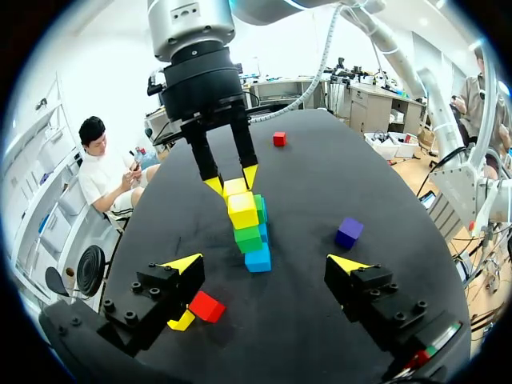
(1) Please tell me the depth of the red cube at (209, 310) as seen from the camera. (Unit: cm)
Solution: 15.9 cm
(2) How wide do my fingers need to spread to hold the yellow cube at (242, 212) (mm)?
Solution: 32 mm
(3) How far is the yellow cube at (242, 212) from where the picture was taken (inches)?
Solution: 7.4 in
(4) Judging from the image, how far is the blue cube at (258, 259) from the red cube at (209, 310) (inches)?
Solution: 3.6 in
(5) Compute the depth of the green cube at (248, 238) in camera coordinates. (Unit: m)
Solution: 0.194 m
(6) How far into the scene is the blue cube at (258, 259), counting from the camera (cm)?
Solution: 20.2 cm
